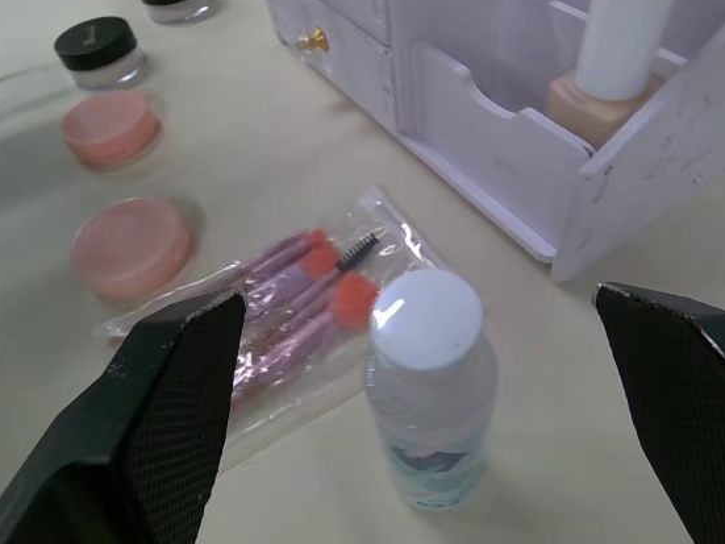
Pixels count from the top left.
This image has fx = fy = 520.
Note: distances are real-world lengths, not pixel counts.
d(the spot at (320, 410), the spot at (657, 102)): 15.9 centimetres
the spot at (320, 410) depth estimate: 19.9 centimetres
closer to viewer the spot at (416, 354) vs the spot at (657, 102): the spot at (416, 354)
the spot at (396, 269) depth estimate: 23.5 centimetres
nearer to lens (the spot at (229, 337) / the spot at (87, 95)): the spot at (229, 337)
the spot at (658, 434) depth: 8.1 centimetres
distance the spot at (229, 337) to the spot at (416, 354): 3.5 centimetres
